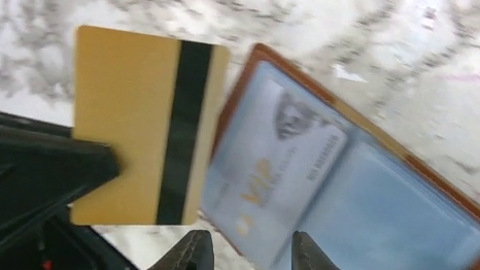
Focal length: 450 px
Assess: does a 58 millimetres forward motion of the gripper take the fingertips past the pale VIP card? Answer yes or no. no
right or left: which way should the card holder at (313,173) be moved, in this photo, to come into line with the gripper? left
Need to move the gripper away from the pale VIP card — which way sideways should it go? left
